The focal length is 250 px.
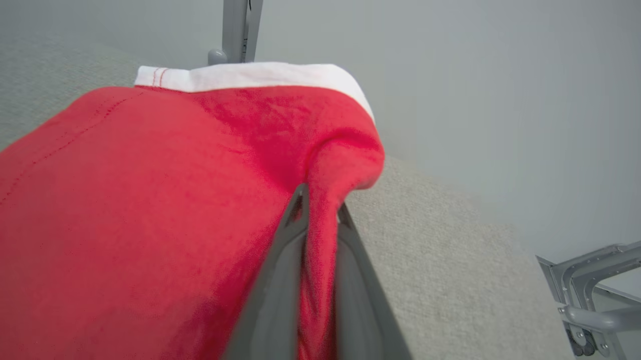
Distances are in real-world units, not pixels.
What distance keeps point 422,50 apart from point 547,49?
0.570ft

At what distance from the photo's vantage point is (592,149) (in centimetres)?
42.4

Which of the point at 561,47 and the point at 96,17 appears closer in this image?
the point at 561,47

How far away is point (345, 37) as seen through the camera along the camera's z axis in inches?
14.93

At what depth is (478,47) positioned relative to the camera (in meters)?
0.35

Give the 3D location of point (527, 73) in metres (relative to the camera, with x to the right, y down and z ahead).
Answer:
(0.320, -0.160, 0.360)

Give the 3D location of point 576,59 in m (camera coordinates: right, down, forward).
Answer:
(0.375, -0.172, 0.332)

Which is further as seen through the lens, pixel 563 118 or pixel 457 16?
pixel 563 118

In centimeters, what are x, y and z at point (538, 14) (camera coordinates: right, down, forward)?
(29.4, -21.9, 30.8)

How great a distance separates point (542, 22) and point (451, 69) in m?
0.12

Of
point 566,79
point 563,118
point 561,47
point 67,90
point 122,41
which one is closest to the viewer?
point 67,90

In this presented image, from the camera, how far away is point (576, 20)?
30.1 centimetres

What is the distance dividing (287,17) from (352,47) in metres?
0.11

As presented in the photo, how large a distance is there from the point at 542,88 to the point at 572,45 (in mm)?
66

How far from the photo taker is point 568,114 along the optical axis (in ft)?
1.27

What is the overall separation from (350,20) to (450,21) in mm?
141

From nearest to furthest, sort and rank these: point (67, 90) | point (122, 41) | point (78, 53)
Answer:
point (67, 90), point (78, 53), point (122, 41)

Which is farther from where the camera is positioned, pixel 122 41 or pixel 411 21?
pixel 122 41

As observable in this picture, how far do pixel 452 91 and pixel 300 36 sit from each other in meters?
0.27

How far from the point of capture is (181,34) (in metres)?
0.42

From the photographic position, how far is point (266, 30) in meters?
0.39

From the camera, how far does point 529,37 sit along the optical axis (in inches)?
12.93

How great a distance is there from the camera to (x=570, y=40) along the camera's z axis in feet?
1.04
